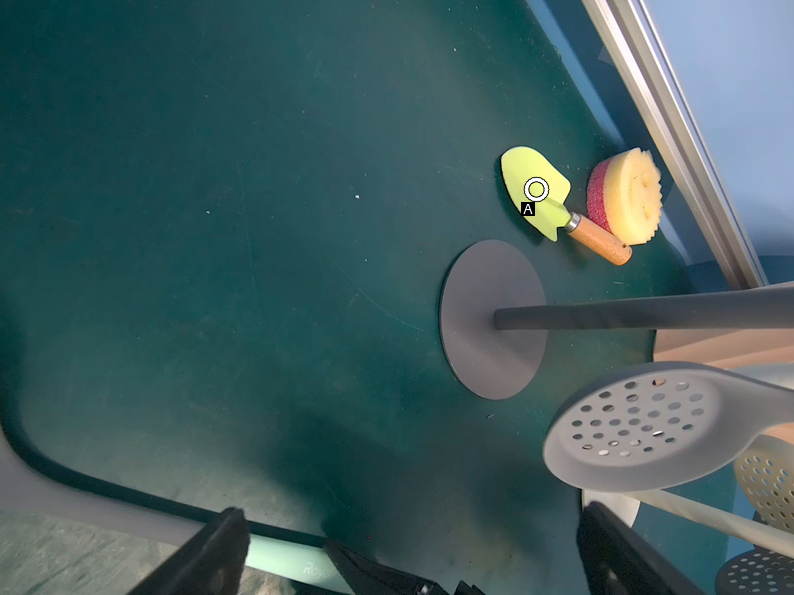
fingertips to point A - 31.8 cm
